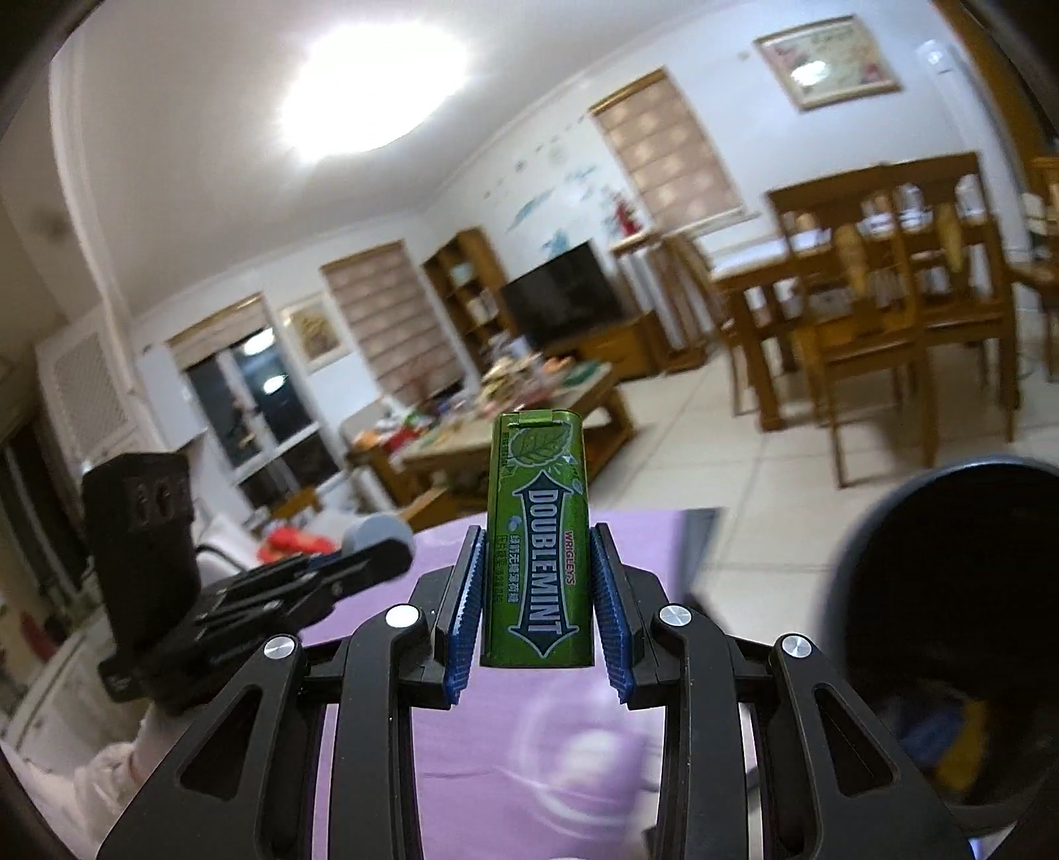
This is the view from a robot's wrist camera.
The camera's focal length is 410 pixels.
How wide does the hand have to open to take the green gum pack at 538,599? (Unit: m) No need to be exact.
0.03 m

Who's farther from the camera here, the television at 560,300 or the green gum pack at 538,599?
the television

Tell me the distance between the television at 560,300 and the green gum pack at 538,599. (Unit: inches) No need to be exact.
145 in

